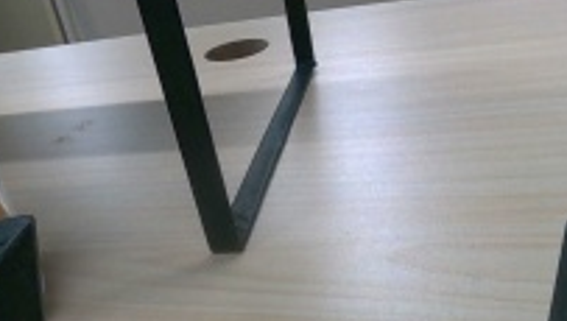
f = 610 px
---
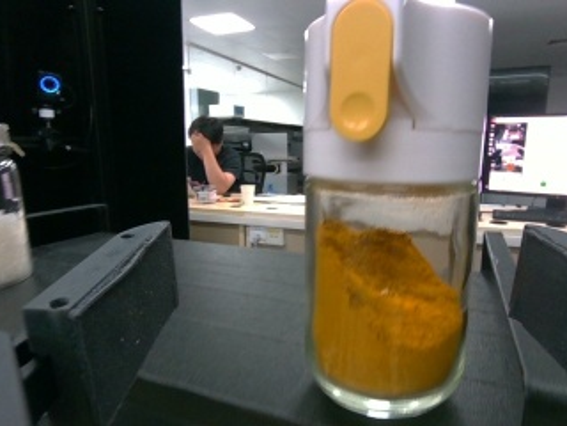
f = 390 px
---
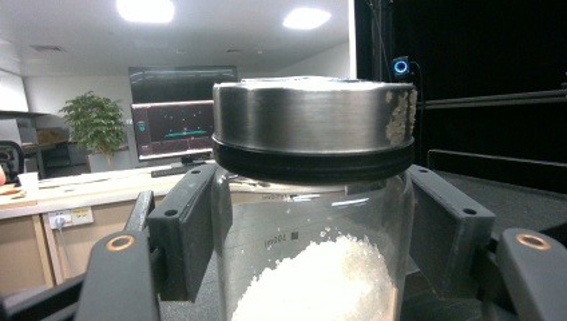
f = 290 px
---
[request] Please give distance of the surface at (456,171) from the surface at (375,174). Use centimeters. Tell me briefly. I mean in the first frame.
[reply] ~4.0 cm
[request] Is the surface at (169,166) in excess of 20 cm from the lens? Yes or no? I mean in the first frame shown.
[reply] yes
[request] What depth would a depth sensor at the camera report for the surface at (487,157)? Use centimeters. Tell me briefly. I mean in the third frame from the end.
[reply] The surface at (487,157) sits about 32.4 cm away.
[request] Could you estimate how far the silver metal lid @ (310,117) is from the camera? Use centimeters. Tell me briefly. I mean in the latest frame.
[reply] Around 6.3 cm.
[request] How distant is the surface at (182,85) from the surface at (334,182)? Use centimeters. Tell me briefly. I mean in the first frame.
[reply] The distance is about 11.0 cm.
